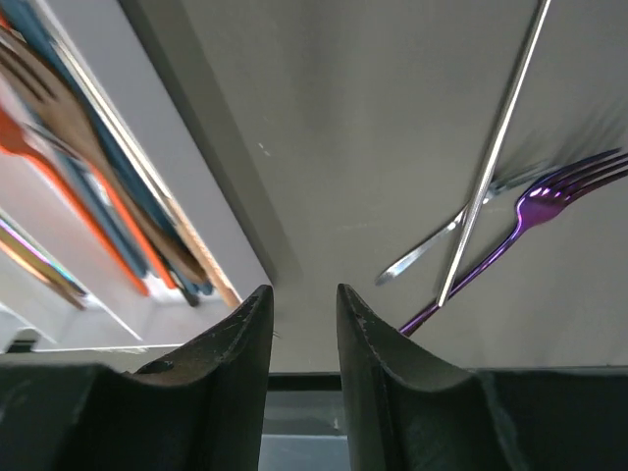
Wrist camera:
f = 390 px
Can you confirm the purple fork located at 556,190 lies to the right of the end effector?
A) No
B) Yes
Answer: B
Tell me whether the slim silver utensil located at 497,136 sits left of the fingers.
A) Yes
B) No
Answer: B
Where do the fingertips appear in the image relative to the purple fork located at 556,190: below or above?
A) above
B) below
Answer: B
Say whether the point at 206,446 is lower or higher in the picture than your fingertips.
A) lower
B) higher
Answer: A
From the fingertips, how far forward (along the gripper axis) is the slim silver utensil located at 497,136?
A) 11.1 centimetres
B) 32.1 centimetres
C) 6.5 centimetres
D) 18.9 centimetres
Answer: C
